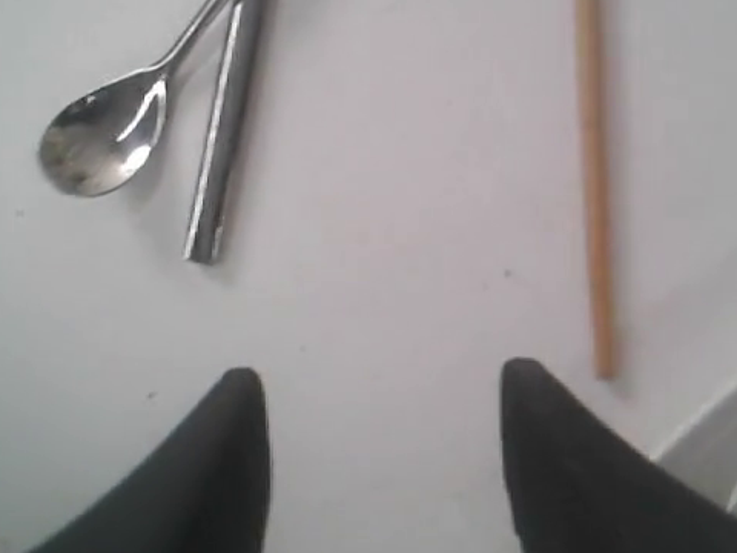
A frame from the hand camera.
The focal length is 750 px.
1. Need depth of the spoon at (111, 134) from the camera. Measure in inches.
Around 9.7 in
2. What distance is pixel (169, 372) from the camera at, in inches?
Around 10.0 in
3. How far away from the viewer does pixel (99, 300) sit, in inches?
Around 10.1 in
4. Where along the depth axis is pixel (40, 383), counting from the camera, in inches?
Around 10.3 in
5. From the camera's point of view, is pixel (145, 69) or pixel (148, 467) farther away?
Pixel (145, 69)
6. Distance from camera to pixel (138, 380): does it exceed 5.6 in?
Yes
